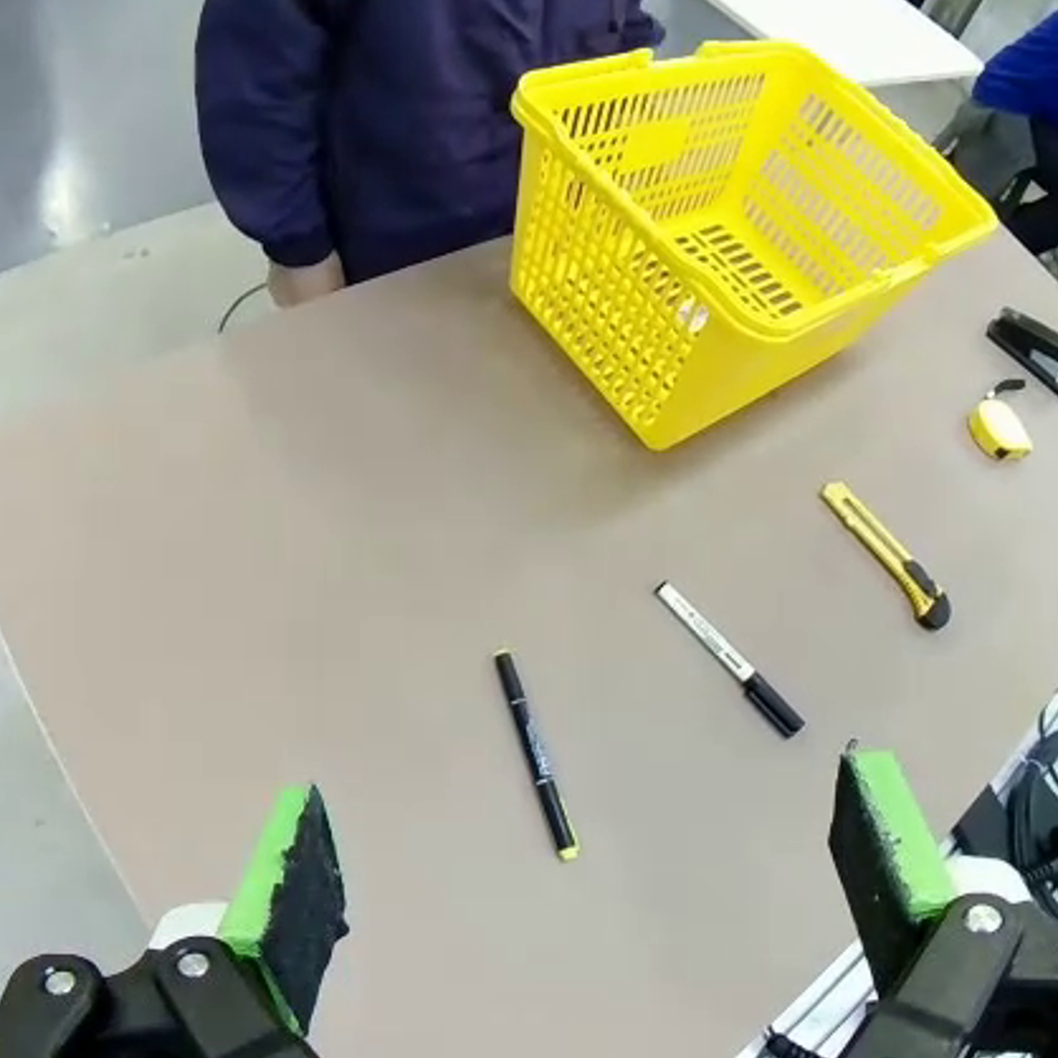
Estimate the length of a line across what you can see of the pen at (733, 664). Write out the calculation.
Real span ≈ 13.7 cm
Edges: (660, 584), (795, 731)
Apparent span = √((795 - 660)² + (731 - 584)²) = 200 px
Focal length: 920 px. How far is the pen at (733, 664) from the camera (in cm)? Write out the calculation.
Depth = focal length × real span / apparent span = 920 × 13.7 / 200 = 63.0 cm
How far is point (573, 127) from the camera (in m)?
0.64
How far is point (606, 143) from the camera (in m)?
0.67
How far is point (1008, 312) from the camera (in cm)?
88.3
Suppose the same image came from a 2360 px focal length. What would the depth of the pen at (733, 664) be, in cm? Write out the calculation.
Depth = focal length × real span / apparent span = 2360 × 13.7 / 200 = 161.7 cm
